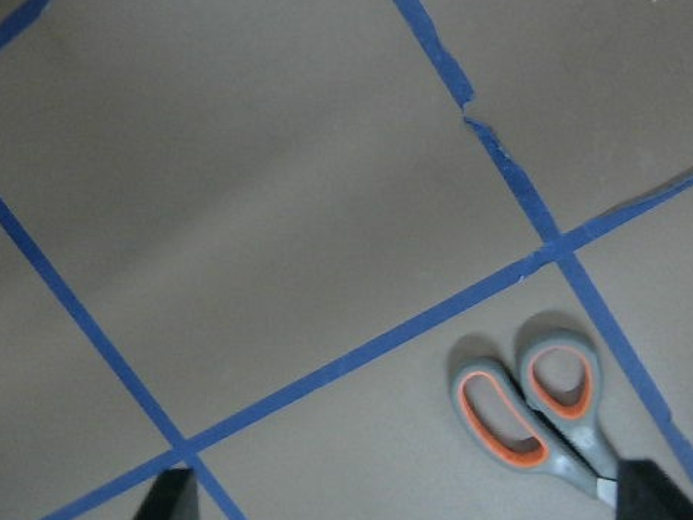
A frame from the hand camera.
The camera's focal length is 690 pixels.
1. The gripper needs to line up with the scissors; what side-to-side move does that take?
Something like 97 mm to the right.
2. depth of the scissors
Somewhere near 357 mm.
